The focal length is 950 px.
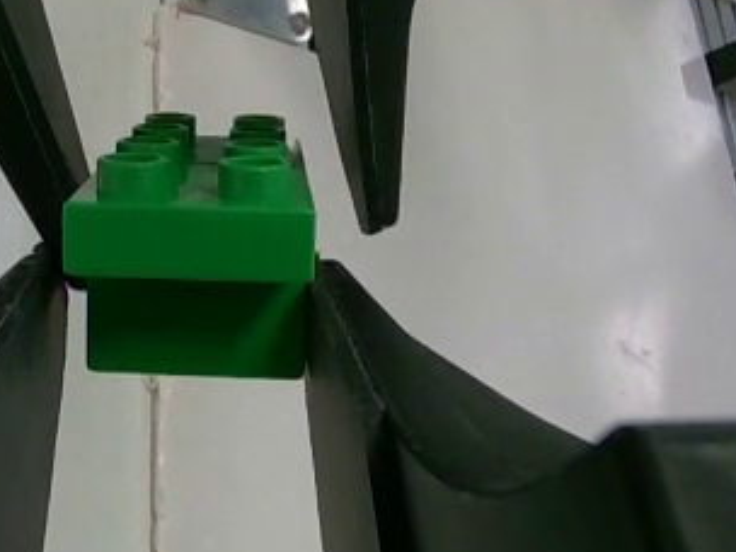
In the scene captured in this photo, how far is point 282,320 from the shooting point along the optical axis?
0.133m

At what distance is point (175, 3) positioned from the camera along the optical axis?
44.5 centimetres

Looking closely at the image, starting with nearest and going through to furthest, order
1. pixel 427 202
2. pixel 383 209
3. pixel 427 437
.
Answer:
pixel 427 437
pixel 383 209
pixel 427 202

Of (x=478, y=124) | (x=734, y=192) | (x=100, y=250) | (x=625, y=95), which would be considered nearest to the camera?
(x=100, y=250)

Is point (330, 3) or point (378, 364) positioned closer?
point (378, 364)

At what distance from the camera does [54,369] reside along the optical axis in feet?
0.435

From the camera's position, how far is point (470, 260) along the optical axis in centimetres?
53.8

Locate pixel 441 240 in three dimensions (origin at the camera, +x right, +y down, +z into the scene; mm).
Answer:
(39, -20, 525)

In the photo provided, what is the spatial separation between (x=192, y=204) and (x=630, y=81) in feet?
2.108

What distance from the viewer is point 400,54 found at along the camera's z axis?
131 millimetres

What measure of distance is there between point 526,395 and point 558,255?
9.8 cm

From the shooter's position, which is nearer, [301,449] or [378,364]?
[378,364]

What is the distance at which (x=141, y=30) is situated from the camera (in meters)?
0.430

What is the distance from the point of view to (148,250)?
11.6cm

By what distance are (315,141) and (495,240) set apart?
0.130 meters

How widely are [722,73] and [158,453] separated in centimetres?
59.5

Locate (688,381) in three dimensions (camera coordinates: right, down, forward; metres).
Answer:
(0.200, 0.064, 0.645)

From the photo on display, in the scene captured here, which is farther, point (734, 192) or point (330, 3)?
point (734, 192)

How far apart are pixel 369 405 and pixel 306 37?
43.1 cm

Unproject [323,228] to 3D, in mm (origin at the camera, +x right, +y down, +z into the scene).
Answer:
(-23, -24, 470)

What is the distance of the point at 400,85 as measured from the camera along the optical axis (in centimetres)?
13.5

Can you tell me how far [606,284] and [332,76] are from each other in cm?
49.4

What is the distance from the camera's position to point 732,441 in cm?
3.7
